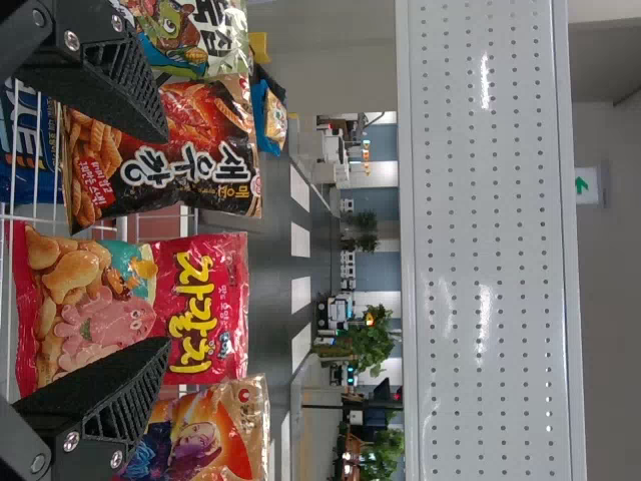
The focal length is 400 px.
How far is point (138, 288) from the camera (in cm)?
37.5
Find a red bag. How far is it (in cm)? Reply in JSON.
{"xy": [130, 312], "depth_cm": 36.8}
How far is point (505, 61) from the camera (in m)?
0.448
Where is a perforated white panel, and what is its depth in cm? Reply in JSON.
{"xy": [491, 241], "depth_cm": 44.3}
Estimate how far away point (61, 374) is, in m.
0.339
